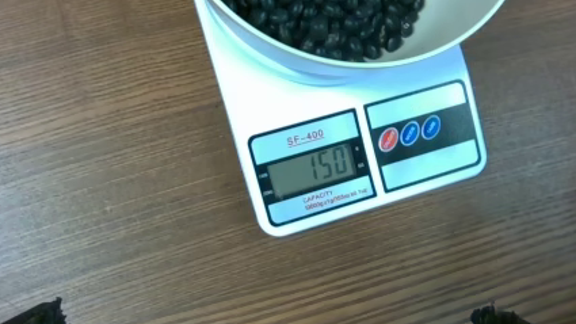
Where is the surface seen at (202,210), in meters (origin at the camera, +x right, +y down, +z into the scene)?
(-0.053, 0.030, 0.270)

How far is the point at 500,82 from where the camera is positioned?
12.06 inches

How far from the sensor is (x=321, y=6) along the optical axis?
231 millimetres

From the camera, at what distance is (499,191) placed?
0.981ft

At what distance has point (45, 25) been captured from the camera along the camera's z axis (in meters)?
0.27

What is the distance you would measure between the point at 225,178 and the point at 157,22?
107 millimetres

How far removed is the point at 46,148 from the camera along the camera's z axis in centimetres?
26.1

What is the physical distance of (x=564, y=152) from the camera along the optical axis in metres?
0.31

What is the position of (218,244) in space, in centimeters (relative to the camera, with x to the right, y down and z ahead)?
(-4.3, 5.1, 27.0)

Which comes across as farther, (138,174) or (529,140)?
(529,140)

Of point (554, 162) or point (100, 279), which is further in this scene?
point (554, 162)

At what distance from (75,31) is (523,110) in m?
0.30

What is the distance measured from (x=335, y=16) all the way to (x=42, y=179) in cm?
19.3

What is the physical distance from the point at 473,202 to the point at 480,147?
0.04 metres

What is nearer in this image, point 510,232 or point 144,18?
point 144,18

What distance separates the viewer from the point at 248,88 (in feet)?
0.84

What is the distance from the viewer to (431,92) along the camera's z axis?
0.27 metres

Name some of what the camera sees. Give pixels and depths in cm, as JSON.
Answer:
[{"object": "bowl", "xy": [484, 11], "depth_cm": 19.5}]
